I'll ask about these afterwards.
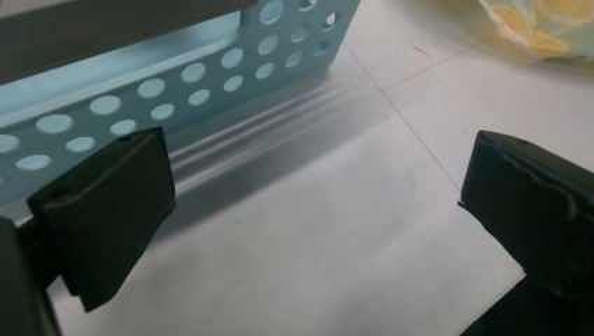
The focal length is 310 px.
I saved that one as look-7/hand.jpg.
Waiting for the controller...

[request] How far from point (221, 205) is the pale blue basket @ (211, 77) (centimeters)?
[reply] 5.2 centimetres.
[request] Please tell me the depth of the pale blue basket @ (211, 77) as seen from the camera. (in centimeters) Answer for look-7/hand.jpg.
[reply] 11.5 centimetres.
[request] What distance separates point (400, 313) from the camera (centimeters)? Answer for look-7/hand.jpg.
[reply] 12.1 centimetres.
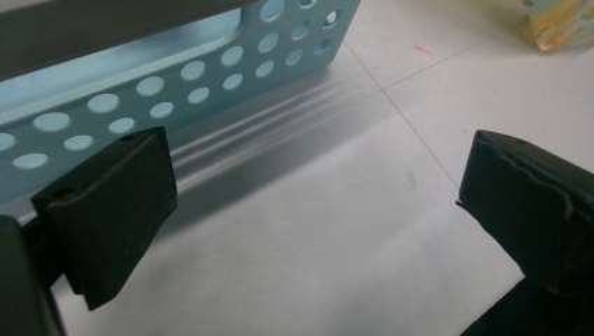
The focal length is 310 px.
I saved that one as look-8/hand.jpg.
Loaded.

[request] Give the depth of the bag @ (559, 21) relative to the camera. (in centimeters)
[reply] 17.5 centimetres.
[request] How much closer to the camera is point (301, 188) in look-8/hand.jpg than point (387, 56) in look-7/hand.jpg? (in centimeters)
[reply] 3.9 centimetres.
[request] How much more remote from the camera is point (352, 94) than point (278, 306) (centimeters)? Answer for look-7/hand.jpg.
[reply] 4.4 centimetres.
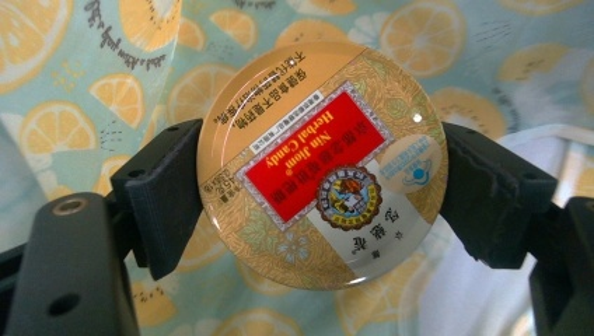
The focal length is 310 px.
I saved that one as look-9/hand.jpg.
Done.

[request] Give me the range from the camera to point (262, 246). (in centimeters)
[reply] 7.8 centimetres.
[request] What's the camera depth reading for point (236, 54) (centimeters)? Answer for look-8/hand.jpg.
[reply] 11.0 centimetres.
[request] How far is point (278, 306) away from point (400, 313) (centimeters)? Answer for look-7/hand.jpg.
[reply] 4.9 centimetres.
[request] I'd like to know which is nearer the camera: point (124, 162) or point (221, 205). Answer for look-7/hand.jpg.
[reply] Point (124, 162).
